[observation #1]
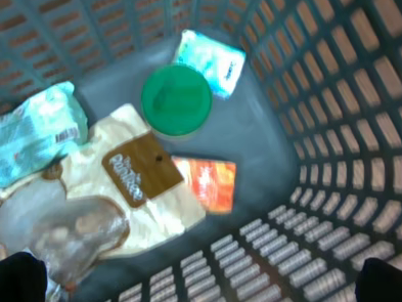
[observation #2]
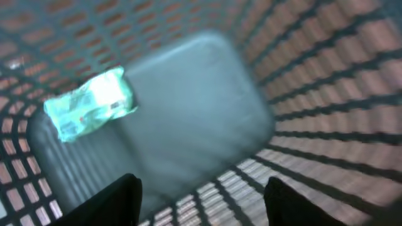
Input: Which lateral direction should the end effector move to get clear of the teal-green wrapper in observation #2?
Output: Right.
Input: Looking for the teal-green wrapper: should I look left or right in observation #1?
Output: Left.
